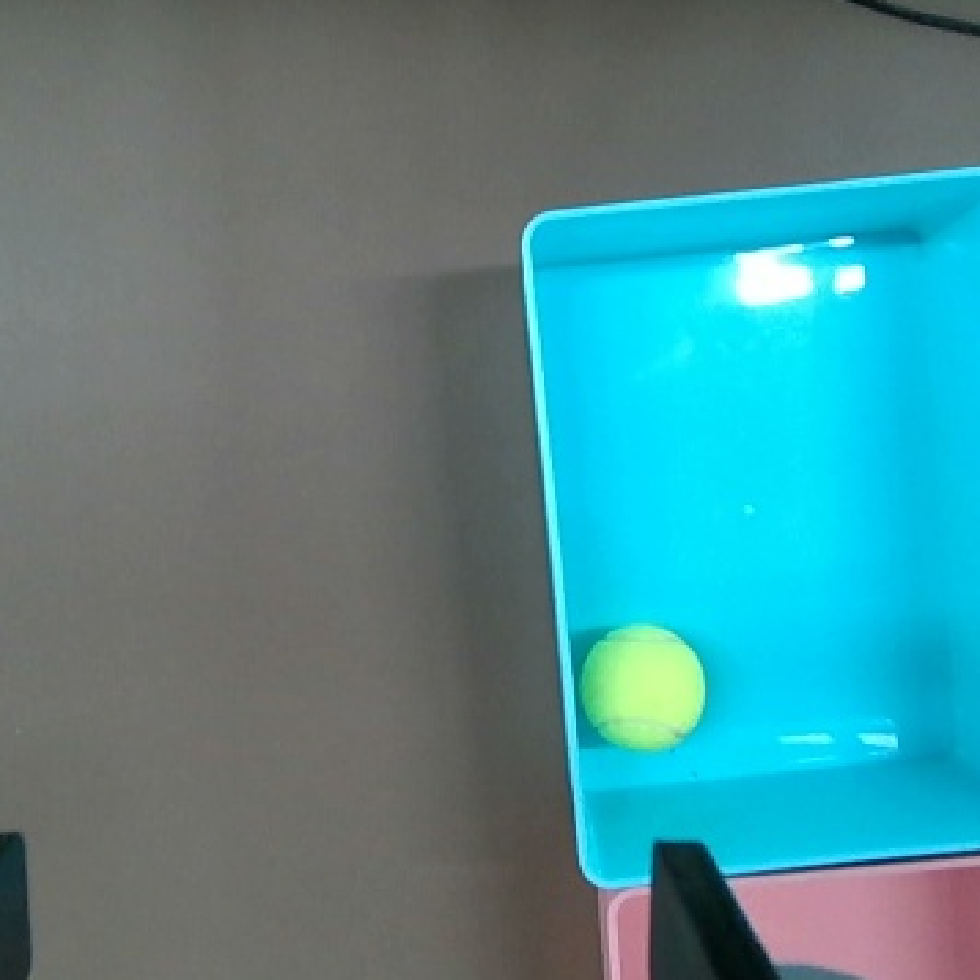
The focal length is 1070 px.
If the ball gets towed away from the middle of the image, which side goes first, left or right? Right
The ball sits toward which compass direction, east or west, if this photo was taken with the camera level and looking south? West
